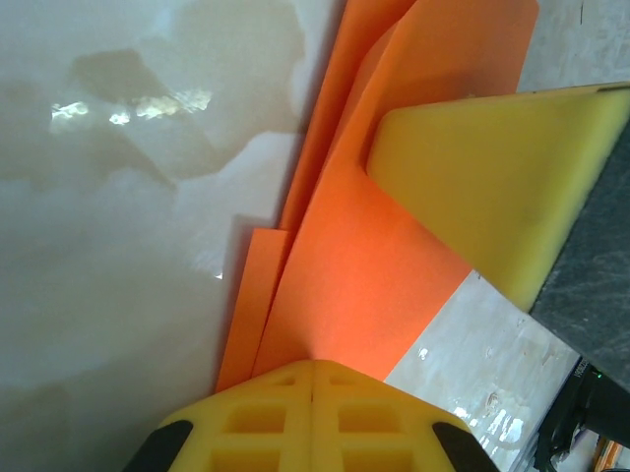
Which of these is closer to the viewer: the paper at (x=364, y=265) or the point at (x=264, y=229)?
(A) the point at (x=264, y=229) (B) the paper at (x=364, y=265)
(A) the point at (x=264, y=229)
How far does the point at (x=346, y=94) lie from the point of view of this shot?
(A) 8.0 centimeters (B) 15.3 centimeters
(A) 8.0 centimeters
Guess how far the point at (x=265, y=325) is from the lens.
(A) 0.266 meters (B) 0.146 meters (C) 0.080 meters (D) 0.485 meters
(C) 0.080 meters
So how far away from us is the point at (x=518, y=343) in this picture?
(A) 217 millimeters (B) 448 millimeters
(A) 217 millimeters
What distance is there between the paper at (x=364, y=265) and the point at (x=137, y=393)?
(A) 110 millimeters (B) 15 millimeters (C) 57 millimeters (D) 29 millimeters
(C) 57 millimeters
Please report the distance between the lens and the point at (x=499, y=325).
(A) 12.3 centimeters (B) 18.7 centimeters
(B) 18.7 centimeters
